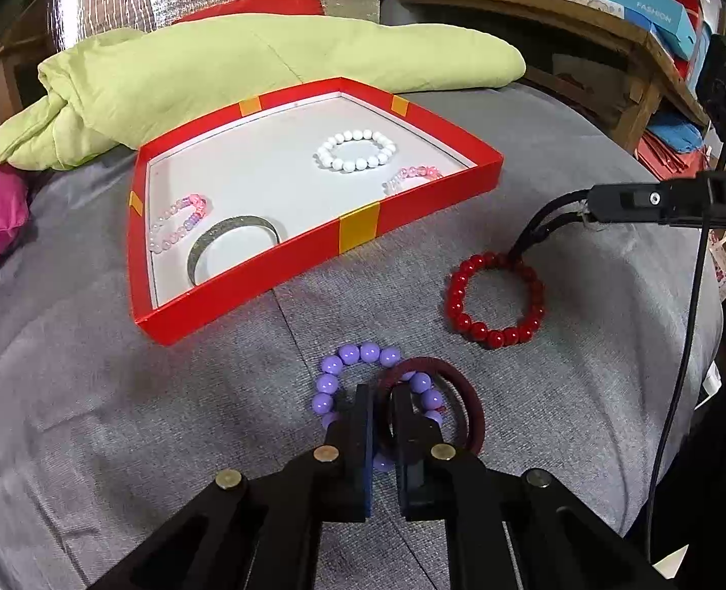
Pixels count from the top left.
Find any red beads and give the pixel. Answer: 494,302
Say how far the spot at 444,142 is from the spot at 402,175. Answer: around 2.7 inches
